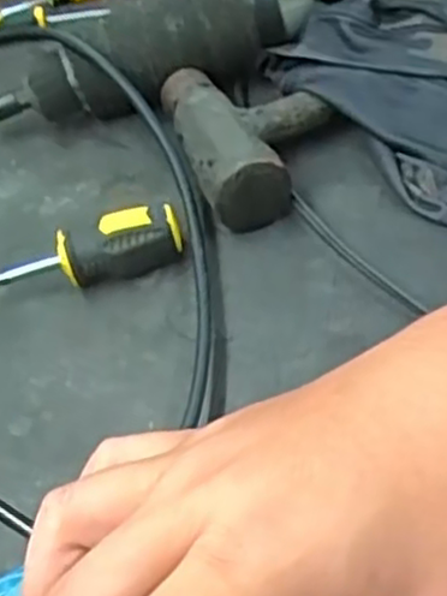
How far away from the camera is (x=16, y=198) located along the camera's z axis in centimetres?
48.6

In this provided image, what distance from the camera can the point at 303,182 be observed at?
456mm

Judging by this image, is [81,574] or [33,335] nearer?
[81,574]

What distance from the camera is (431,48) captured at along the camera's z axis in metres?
0.454

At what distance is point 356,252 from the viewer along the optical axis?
417mm

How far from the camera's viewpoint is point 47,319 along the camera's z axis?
1.373ft

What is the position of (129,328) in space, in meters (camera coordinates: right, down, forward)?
(-0.046, 0.015, 0.411)

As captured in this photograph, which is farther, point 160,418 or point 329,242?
point 329,242

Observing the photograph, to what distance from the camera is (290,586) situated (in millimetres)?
207

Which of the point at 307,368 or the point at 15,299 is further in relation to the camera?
the point at 15,299

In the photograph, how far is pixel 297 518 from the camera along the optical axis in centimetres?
21.2

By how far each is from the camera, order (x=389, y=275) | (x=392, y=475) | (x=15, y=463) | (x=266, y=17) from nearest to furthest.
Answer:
(x=392, y=475)
(x=15, y=463)
(x=389, y=275)
(x=266, y=17)

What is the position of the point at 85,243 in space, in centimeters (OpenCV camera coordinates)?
(-6.7, -2.6, 41.5)

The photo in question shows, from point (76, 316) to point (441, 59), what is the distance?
0.773 feet

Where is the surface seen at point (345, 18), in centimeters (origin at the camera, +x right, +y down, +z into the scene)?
(6.6, -14.9, 46.1)

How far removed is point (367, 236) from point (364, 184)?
4.1 centimetres

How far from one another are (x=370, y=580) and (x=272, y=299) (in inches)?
8.50

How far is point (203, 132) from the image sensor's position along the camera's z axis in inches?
17.43

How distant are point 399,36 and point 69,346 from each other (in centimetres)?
24.0

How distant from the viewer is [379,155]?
45.1cm

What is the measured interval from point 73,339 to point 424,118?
0.215 meters

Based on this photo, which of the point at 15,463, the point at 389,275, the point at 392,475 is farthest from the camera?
the point at 389,275

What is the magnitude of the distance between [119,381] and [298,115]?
0.178m
